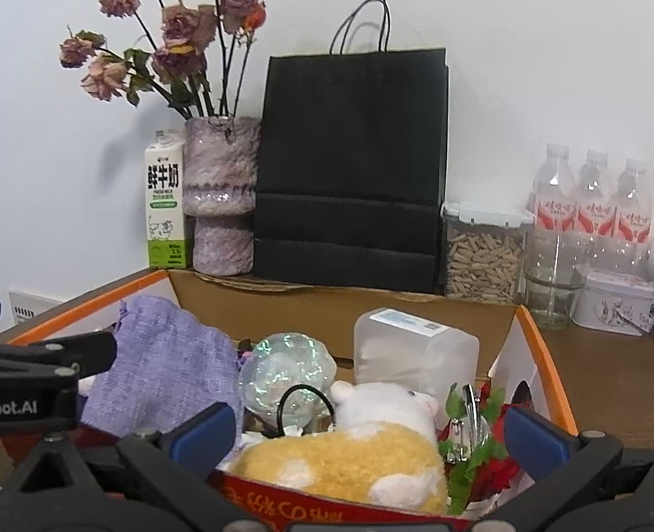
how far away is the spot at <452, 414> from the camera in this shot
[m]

0.212

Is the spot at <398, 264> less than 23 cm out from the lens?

no

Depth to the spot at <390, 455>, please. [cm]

16.2

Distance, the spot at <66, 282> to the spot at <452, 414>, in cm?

106.3

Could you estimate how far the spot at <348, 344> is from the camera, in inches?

14.3

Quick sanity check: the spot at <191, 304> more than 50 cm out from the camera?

no

